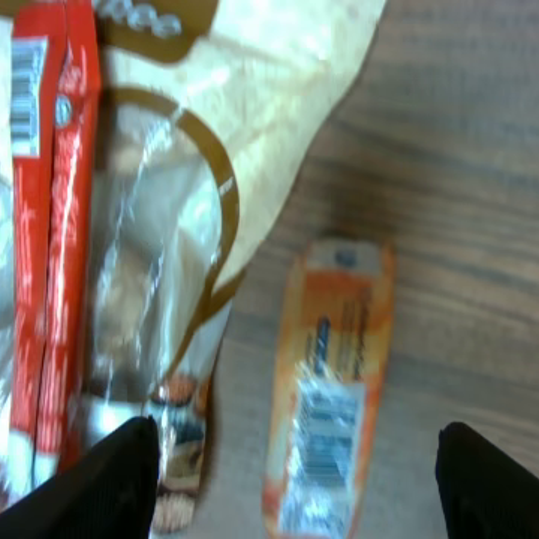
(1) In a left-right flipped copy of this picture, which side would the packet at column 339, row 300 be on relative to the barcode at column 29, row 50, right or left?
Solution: Left.
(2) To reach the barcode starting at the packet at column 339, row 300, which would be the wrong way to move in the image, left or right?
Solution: Right.
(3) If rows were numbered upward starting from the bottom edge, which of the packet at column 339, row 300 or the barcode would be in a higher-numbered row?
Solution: The barcode.
